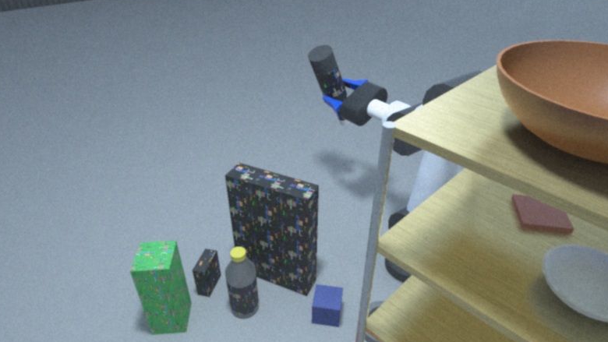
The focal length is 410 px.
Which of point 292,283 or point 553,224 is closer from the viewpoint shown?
point 553,224

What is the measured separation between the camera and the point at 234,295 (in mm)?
874

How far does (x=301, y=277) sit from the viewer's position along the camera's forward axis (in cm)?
93.5

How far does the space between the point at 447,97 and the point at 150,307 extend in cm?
70.4

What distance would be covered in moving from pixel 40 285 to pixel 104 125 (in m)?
0.79

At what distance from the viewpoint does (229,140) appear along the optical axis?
5.074 feet

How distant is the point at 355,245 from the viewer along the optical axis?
1.10m

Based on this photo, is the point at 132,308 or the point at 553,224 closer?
the point at 553,224

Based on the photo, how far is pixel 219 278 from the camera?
3.309ft

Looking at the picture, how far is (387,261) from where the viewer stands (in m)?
1.02

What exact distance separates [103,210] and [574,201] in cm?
121.4

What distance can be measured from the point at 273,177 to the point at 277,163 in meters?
0.56

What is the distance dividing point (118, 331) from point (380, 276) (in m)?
0.60

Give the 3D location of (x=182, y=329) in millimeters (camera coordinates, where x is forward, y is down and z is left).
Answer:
(882, 335, 256)

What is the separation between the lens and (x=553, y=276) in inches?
16.31

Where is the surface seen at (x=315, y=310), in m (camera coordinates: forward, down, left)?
(0.877, 0.297, -0.024)

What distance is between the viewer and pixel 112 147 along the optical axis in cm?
150.3

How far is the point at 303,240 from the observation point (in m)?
0.86

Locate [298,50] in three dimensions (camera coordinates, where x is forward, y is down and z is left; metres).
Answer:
(2.377, -0.691, 0.033)

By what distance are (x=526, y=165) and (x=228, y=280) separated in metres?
0.67
